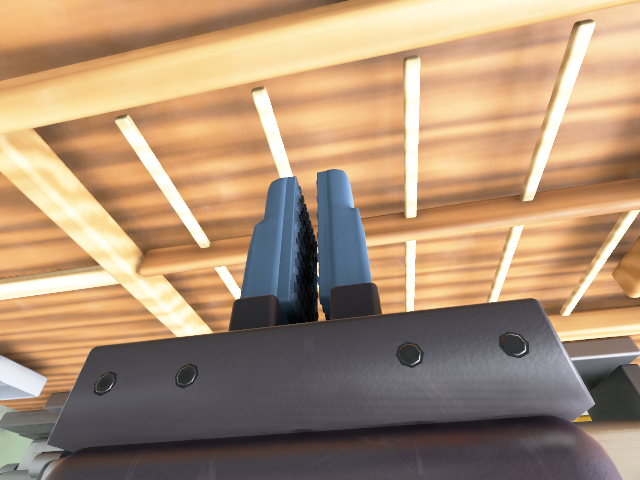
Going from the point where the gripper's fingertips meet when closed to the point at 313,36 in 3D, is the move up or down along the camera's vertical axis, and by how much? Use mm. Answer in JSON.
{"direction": "up", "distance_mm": 141}

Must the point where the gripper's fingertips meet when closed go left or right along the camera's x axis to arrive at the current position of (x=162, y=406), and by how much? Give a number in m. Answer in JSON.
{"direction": "left", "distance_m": 0.028}

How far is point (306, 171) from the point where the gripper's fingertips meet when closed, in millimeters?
299

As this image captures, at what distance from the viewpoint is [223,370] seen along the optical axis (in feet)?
0.214

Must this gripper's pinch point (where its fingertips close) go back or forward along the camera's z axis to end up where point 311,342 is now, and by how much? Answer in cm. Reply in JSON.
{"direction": "back", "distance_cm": 6.5}

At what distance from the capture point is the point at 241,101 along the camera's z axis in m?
0.354

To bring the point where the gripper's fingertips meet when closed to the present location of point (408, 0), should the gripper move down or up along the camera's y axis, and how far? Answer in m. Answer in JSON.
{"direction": "up", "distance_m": 0.160}

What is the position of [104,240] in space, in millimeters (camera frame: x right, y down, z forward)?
(-268, 1, 417)

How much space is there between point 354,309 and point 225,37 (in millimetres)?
266

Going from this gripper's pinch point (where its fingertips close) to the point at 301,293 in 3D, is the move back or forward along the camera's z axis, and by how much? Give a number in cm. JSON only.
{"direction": "back", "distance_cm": 3.7}

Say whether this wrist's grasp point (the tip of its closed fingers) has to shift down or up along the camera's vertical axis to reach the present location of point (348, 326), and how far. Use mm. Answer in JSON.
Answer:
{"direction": "down", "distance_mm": 28}

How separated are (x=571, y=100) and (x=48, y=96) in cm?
50.3

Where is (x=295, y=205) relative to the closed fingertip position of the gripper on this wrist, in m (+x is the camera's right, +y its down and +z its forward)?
(-0.007, 0.000, -0.023)

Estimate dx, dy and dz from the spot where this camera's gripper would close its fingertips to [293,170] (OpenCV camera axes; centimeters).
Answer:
(-3.2, -7.6, 28.8)

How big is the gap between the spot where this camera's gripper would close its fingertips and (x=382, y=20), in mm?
193

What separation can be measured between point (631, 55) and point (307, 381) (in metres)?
0.455

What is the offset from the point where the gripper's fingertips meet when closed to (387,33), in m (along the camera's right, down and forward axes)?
(0.052, -0.143, 0.119)

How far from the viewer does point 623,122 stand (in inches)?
14.88

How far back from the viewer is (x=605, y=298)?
0.645m

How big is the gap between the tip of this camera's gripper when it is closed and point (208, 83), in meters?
0.206
